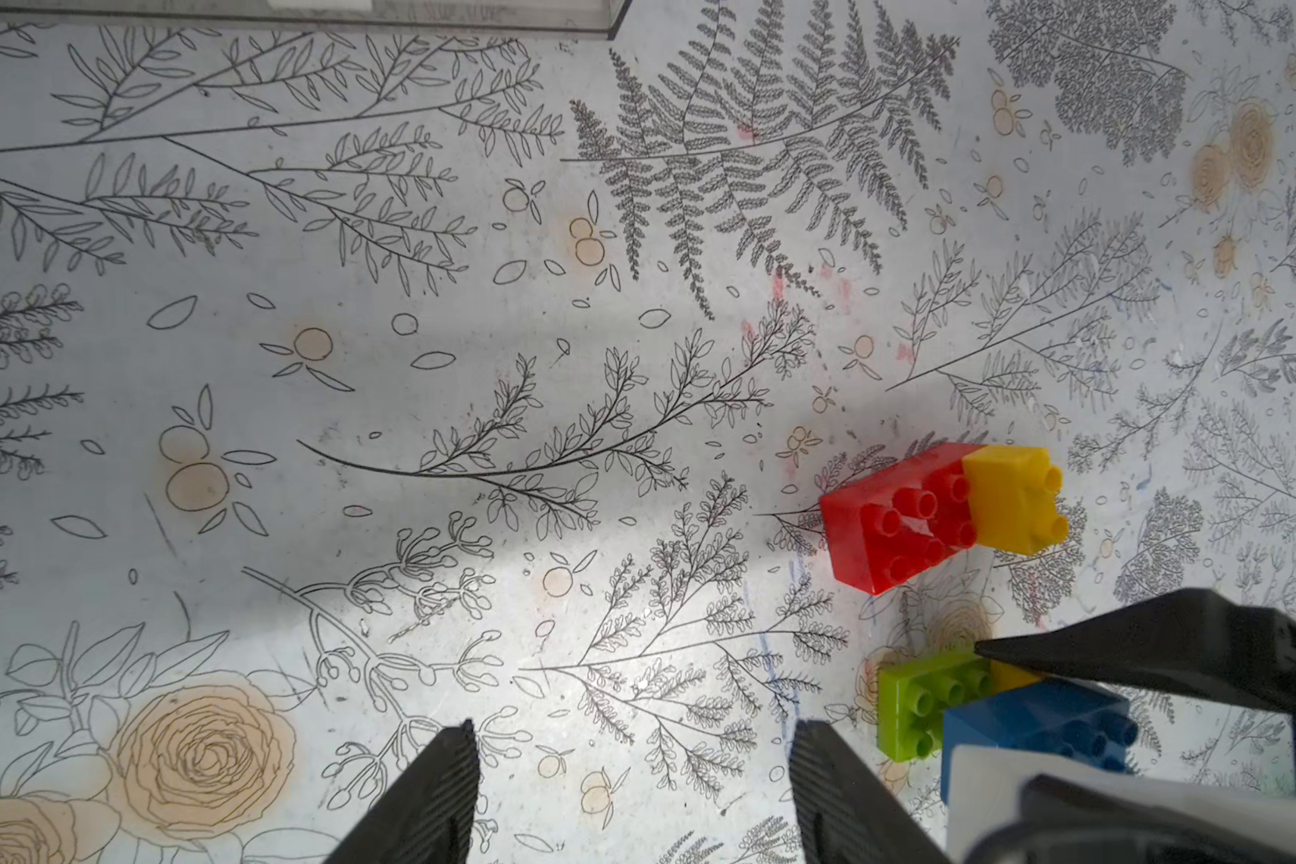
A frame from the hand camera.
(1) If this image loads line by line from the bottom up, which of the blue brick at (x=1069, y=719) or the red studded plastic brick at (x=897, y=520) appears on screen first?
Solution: the blue brick
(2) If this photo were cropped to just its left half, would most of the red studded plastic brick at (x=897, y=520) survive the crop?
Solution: no
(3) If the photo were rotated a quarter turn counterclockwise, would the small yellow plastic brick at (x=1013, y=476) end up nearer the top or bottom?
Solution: top
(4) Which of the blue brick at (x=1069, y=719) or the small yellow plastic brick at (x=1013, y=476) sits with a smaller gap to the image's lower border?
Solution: the blue brick
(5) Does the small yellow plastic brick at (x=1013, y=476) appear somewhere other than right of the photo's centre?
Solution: no
